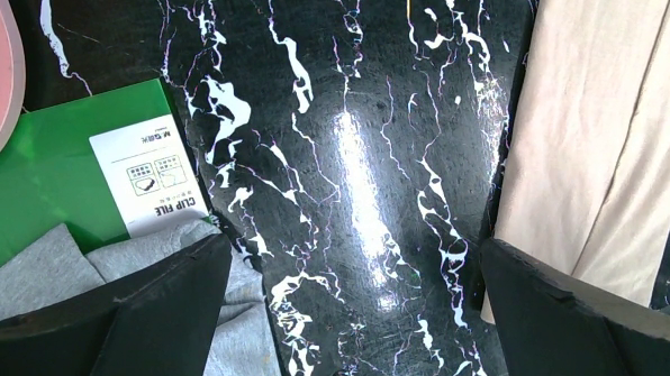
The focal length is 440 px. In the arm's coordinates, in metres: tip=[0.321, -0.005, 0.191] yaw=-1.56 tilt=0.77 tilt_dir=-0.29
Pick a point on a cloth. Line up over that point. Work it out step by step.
Cloth: at (618, 95)
Where the gripper would land: (290, 186)
Gap right in the image: about 0.279 m
Gap up in the image: about 0.073 m
Image right, in the arm's axes = (cos(yaw), sin(yaw)) = (cos(-1.56), sin(-1.56)) = (0.011, -1.000)
Image up, in the arm's axes = (-sin(yaw), cos(yaw)) = (1.000, 0.011)
Move = gap right * image right + gap up * image up = 0.279 * (0.011, -1.000) + 0.073 * (1.000, 0.011) = (0.076, -0.278) m
Target = tip + move = (0.321, -0.005) + (0.076, -0.278) = (0.397, -0.283) m
Distance to move = sqrt(0.076^2 + (-0.278)^2) = 0.288 m
Already lined up (within 0.02 m)? 0.288 >= 0.02, so no
